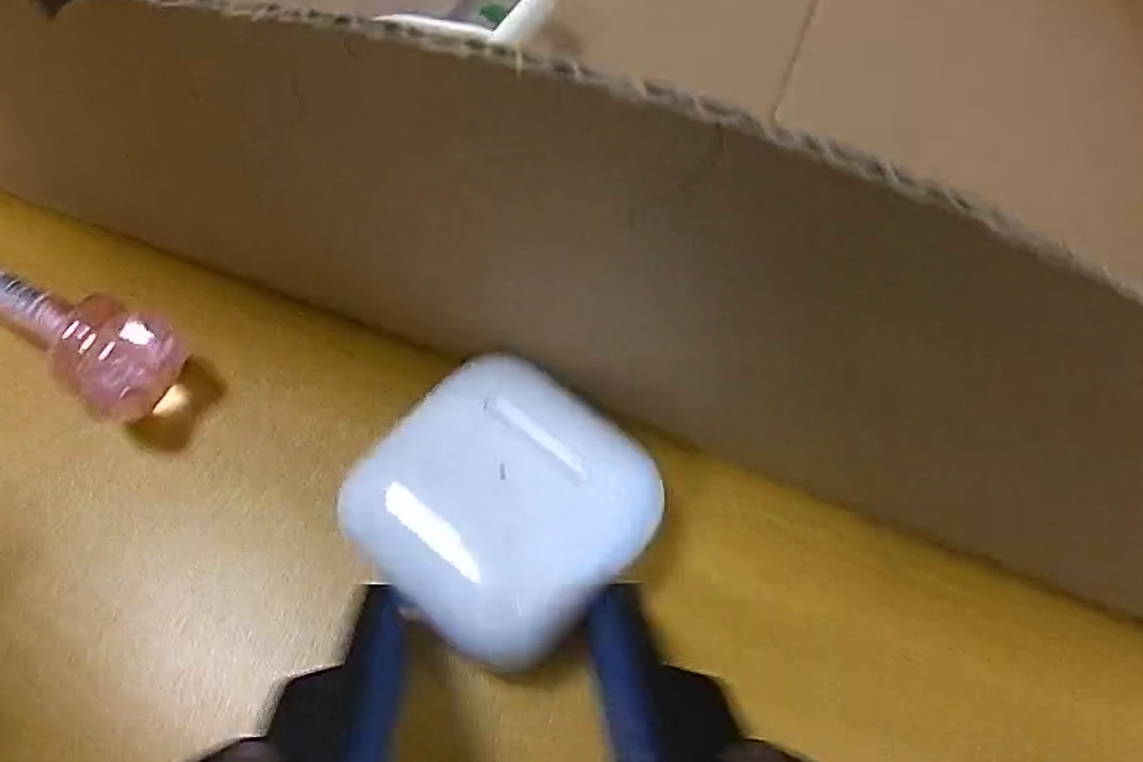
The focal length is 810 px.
[request] Which side of the image should the pink pen at (113, 354) move toward to become horizontally centred?
[reply] right
[request] To get the small white case at (498, 502) to the pink pen at (113, 354), which way does it have to go in the frame: down or up?
[reply] up
[request] Someone wants to drag the pink pen at (113, 354) to the small white case at (498, 502). Do they drag it right or left in the picture?
[reply] right
[request] Hey, quick question: would the small white case at (498, 502) be too wide for the gripper if the fingers open to 2.2cm? Yes or no?
[reply] Yes.
